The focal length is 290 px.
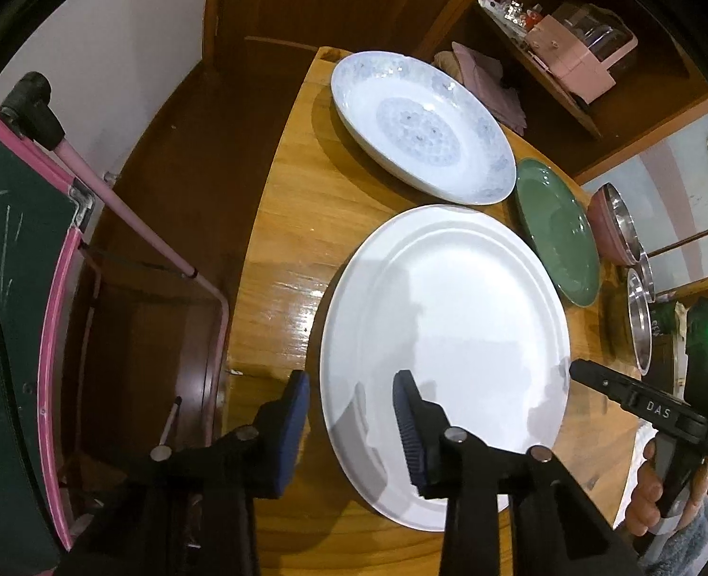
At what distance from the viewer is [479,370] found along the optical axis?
18.4cm

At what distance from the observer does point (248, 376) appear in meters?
0.141

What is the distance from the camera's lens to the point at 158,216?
743 mm

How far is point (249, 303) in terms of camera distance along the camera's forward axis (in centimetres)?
15.1

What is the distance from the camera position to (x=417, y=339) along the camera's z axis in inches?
6.79

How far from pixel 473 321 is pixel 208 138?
106.9cm

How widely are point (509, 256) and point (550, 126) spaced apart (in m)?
0.823

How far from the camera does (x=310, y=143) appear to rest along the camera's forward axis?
19.0 cm

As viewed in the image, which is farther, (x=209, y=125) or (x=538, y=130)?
(x=209, y=125)

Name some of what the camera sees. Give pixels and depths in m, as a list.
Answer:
- white plate [444,345]: 0.179 m

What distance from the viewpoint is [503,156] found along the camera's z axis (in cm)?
23.0

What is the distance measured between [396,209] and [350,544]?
0.227m

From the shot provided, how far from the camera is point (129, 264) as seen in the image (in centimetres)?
66.0

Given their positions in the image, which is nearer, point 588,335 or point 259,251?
point 259,251

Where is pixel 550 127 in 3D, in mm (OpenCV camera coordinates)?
(613, -513, 656)

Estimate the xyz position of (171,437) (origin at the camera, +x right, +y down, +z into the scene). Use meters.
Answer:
(-0.505, 0.405, 0.611)

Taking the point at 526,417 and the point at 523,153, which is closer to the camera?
the point at 526,417

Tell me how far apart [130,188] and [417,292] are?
1001 millimetres
